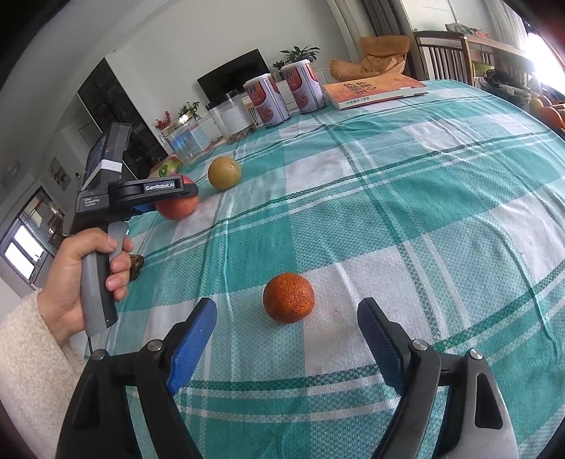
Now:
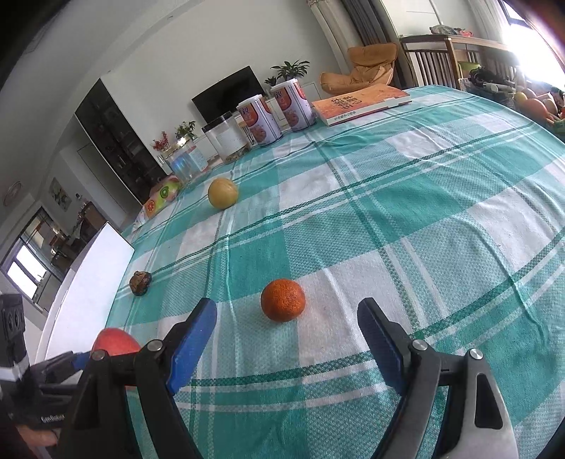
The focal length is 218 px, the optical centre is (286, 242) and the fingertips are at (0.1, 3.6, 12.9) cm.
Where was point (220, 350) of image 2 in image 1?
[214, 348]
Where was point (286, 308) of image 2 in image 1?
[293, 309]
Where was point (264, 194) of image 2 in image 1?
[269, 175]
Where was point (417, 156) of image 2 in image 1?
[436, 148]
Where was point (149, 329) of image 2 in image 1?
[139, 317]
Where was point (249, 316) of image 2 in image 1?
[248, 313]
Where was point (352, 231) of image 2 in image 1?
[368, 223]
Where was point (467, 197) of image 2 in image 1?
[489, 197]
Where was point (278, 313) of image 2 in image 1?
[283, 313]
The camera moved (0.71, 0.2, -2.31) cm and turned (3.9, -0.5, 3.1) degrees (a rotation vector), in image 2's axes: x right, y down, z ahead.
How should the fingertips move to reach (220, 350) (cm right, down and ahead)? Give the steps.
Same point in image 1: (214, 348)
Lens distortion: significant, but it mostly cancels in the depth
With the camera's turn undone = (214, 348) rotated by (-3.9, 0.5, -3.1) degrees = (220, 371)
Disparity in y = 371 − 350 = 21 px
Pixels from centre = 371 − 242 = 129 px
Depth = (focal length × move down − pixels from centre × move ahead) / disparity = (218 × 0.2 − 129 × (-2.31)) / 21 = (43.6 − (-297.99)) / 21 = 341.59 / 21 = 16.3 cm
Right of the camera ≈ -5.6 cm
Down from the camera ≈ 9.1 cm
Offset = (right, down, depth) − fingertips = (-5.6, 9.1, 16.3) − (0.1, 3.6, 12.9) = (-5.7, 5.5, 3.4) cm
Is that point where the fingertips would close? no
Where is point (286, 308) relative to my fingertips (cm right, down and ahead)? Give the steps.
Same point in image 1: (293, 309)
Lens distortion: small
With the camera's turn undone = (293, 309) rotated by (-3.9, 0.5, -3.1) degrees = (299, 325)
Disparity in y = 325 − 308 = 17 px
Pixels from centre = 325 − 242 = 83 px
Depth = (focal length × move down − pixels from centre × move ahead) / disparity = (218 × 0.2 − 83 × (-2.31)) / 17 = (43.6 − (-191.73)) / 17 = 235.33 / 17 = 13.8 cm
Right of the camera = (x − centre x) × depth / focal length = (286 − 286) × 13.8 / 218 = 0.0 cm
Down from the camera = (y − centre y) × depth / focal length = (308 − 242) × 13.8 / 218 = 4.2 cm
Offset = (right, down, depth) − fingertips = (0.0, 4.2, 13.8) − (0.1, 3.6, 12.9) = (-0.1, 0.6, 0.9) cm
Is that point where the fingertips would close? maybe
